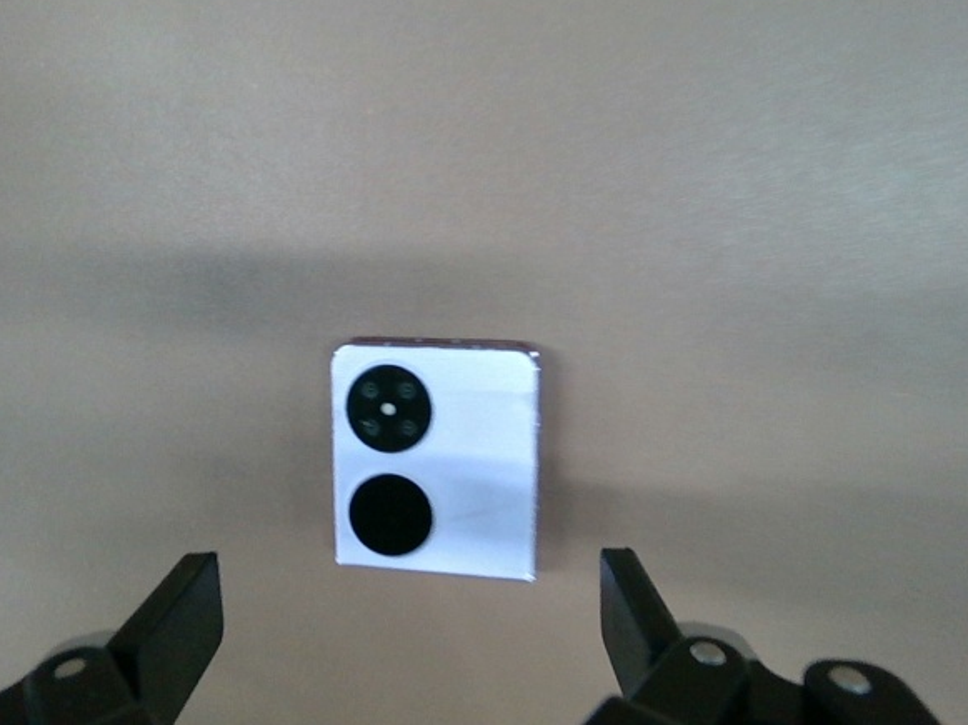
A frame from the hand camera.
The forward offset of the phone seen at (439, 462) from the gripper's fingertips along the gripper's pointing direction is 0.06 meters.
